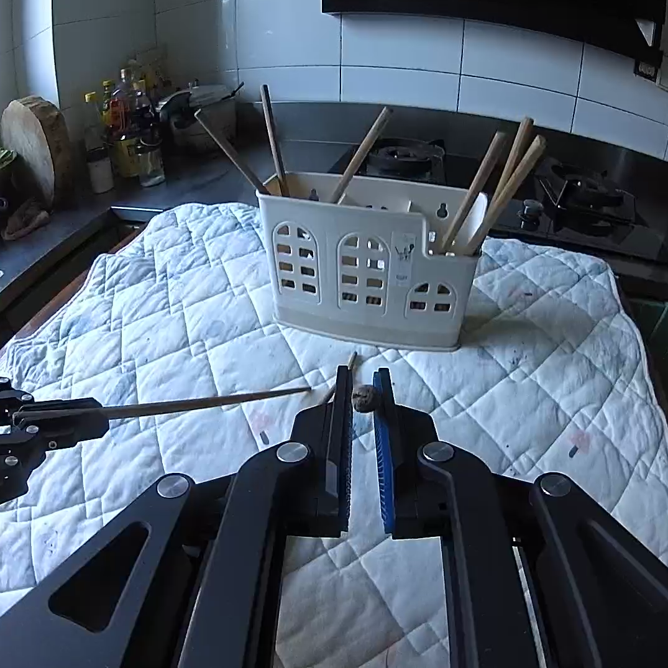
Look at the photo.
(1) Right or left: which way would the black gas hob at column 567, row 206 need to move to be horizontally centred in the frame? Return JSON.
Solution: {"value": "left"}
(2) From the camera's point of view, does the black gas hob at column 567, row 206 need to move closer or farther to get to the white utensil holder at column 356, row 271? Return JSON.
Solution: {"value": "closer"}
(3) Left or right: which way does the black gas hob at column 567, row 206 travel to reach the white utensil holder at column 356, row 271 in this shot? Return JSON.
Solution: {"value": "left"}
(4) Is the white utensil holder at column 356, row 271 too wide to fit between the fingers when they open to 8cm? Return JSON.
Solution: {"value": true}
